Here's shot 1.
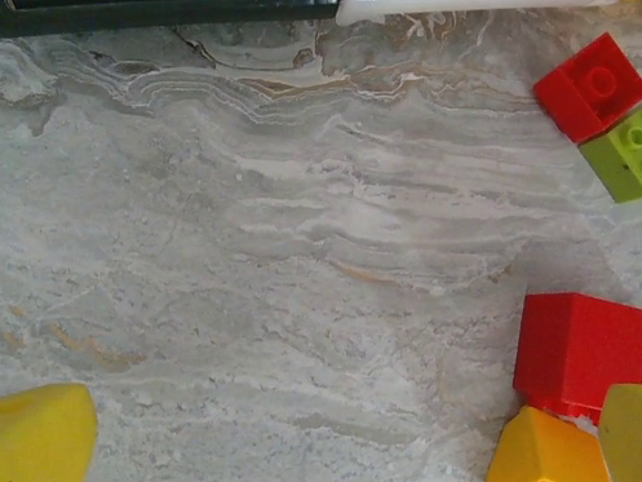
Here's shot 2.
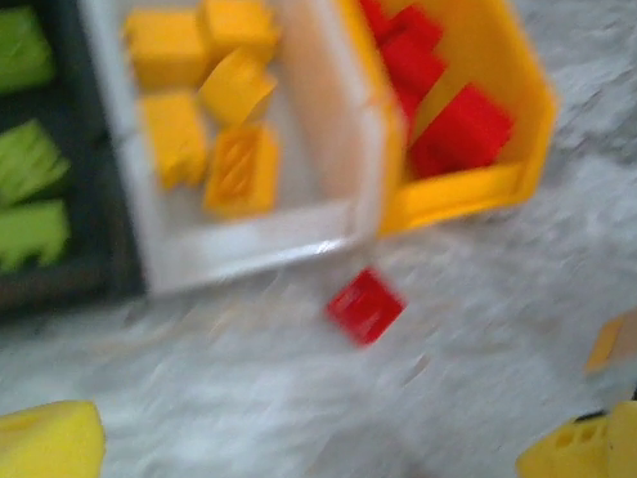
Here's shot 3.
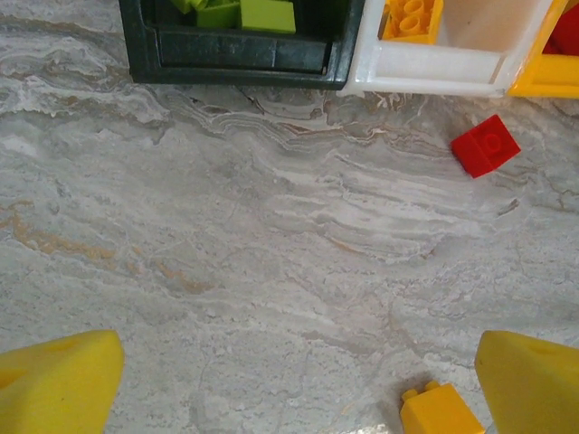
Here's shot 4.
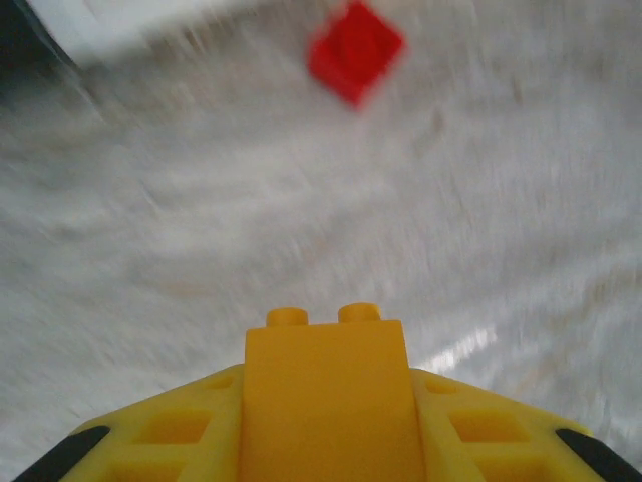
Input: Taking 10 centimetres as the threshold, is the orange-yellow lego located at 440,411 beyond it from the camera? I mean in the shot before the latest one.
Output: yes
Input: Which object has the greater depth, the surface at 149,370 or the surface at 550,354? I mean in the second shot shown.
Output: the surface at 550,354
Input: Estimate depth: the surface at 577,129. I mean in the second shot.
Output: 40.3 centimetres
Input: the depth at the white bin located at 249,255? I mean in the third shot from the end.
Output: 25.4 centimetres
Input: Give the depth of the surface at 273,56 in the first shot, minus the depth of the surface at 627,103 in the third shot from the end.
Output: -23.0 centimetres
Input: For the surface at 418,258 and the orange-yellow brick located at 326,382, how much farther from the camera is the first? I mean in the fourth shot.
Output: 11.0 centimetres
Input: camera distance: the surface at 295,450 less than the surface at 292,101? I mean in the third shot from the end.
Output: yes
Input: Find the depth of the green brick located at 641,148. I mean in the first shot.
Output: 20.5 centimetres
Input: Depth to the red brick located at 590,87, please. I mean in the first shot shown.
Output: 20.0 centimetres
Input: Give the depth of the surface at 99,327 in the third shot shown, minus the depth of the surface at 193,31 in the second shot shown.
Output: -11.4 centimetres
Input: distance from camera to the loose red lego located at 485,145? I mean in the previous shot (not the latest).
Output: 24.3 centimetres
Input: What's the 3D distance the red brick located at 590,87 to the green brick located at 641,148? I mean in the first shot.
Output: 3.4 centimetres
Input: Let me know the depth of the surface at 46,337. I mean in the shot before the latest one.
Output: 17.2 centimetres
